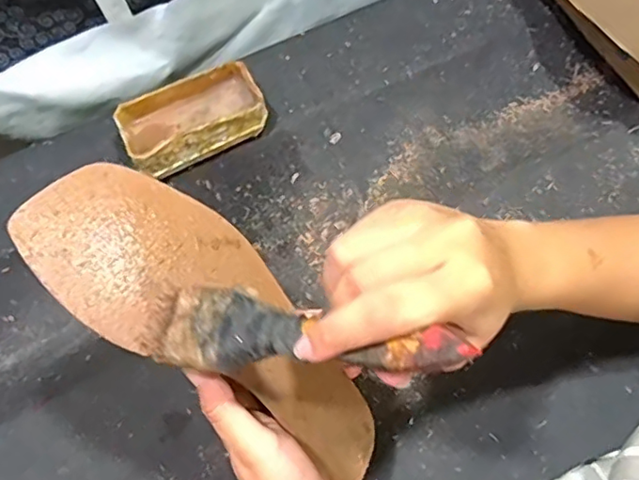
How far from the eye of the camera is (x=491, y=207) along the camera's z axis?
0.498 metres

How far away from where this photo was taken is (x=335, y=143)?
1.797 ft

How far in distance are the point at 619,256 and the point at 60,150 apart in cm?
47.7

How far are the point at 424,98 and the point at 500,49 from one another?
0.095 m

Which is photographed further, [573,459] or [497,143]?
[497,143]

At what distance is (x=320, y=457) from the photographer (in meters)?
0.327

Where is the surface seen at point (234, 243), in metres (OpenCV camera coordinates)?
(-0.048, 0.002, 0.326)

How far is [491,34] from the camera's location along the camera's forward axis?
1.897ft

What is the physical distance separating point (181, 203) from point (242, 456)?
136mm

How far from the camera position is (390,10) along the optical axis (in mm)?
586

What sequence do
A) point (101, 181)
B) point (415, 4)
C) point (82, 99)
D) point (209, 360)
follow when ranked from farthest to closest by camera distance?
1. point (82, 99)
2. point (415, 4)
3. point (101, 181)
4. point (209, 360)

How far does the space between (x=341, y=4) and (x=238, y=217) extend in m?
0.471

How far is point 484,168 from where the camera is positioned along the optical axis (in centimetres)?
53.0

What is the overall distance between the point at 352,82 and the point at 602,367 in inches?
13.13

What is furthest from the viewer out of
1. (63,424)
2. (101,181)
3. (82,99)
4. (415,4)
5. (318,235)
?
(82,99)

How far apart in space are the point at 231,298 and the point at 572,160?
1.226 feet

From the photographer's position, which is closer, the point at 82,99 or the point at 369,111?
the point at 369,111

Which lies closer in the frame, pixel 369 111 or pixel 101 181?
pixel 101 181

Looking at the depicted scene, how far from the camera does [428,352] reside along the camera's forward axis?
20.8 centimetres

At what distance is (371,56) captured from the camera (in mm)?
568

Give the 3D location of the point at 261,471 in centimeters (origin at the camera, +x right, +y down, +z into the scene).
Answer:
(-2.9, 11.5, 28.8)

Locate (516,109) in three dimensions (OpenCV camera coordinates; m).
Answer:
(0.196, -0.129, 0.571)

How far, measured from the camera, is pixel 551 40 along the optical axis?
583 mm
